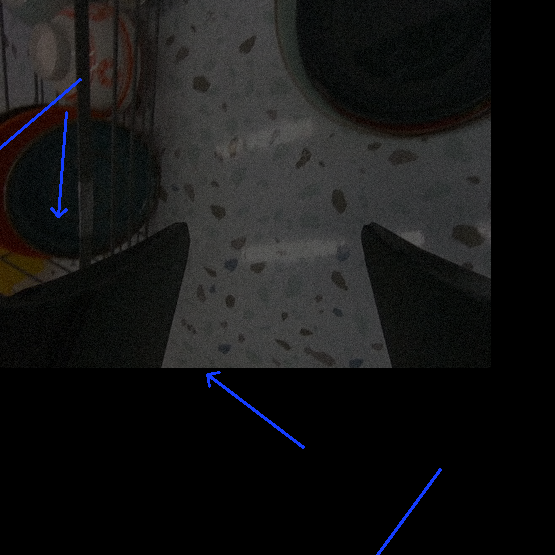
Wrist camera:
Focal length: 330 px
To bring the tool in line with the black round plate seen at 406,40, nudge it right.
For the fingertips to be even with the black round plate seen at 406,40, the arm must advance 4.9in.
